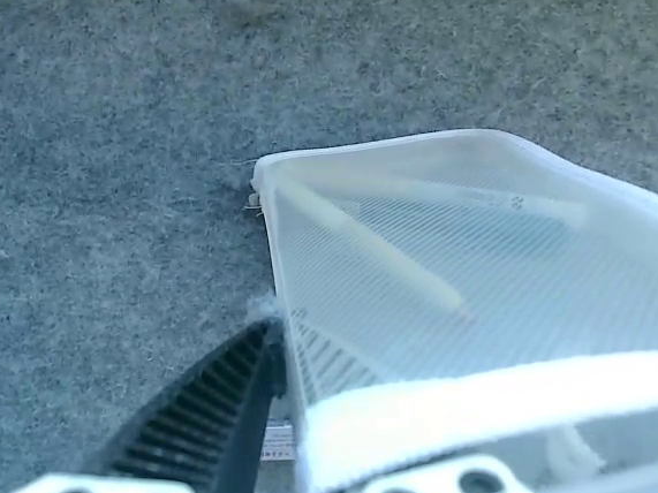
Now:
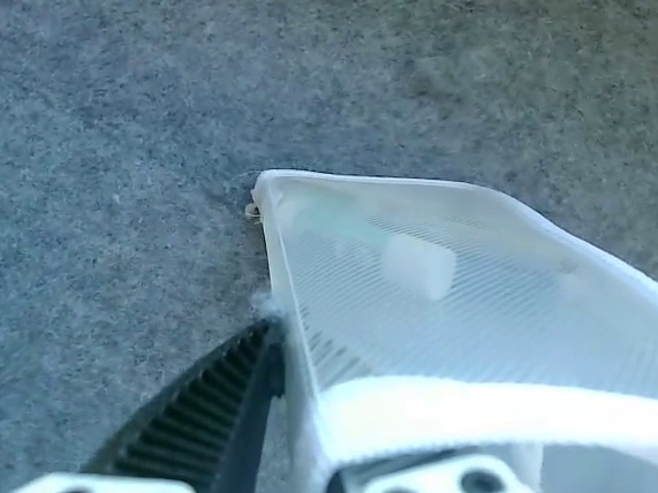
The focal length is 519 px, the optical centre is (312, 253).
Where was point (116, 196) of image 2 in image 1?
[3, 251]
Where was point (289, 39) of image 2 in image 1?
[101, 32]
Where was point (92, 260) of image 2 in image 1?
[6, 319]
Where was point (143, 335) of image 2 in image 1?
[79, 366]
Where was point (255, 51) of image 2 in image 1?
[73, 58]
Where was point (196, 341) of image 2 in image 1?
[129, 351]
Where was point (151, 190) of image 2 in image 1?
[32, 232]
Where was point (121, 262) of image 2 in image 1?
[32, 309]
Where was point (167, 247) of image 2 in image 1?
[68, 278]
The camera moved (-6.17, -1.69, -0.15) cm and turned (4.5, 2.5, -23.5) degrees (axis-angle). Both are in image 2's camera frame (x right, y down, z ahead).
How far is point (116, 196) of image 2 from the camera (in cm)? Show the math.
In image 1: (3, 251)
Lens distortion: small
Corrected for the turn = (3, 251) rotated by (-4.5, -2.5, 23.5) degrees = (-7, 161)
Shift in x = -7 - 116 = -123 px
Pixels from centre = -7 - 312 = -319 px
Depth = (focal length * move right - pixels from centre * move ahead) / shift = (519 * (-6.17) - (-319) * (-0.15)) / (-123) = (-3202.23 - 47.85) / (-123) = -3250.08 / (-123) = 26.4 cm
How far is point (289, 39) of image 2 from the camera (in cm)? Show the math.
In image 1: (101, 32)
Lens distortion: small
Corrected for the turn = (101, 32) rotated by (-4.5, -2.5, 23.5) degrees = (179, 7)
Shift in x = 179 - 289 = -110 px
Pixels from centre = 179 - 312 = -133 px
Depth = (focal length * move right - pixels from centre * move ahead) / shift = (519 * (-6.17) - (-133) * (-0.15)) / (-110) = (-3202.23 - 19.95) / (-110) = -3222.18 / (-110) = 29.3 cm
